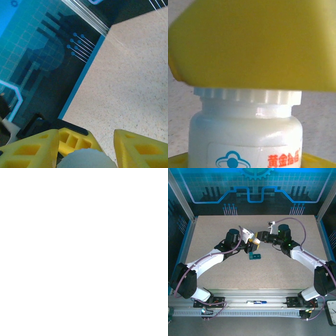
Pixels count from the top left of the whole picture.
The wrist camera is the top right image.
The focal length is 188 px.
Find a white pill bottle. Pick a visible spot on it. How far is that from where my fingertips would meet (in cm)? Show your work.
Where the fingertips would meet: pixel (240, 161), depth ≈ 9.3 cm
White pill bottle: pixel (246, 140), depth ≈ 6.0 cm
Forward = object depth − fingertip depth = 6.0 − 9.3 = -3.3 cm
Right of the fingertips ≈ 0.1 cm
Down from the fingertips ≈ -1.9 cm
Straight-line distance = √(forward² + right² + down²) = √((-3.3)² + 0.1² + (-1.9)²) = 3.8 cm
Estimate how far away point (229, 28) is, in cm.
3.7
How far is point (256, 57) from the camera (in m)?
0.04
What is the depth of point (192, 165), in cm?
6.6
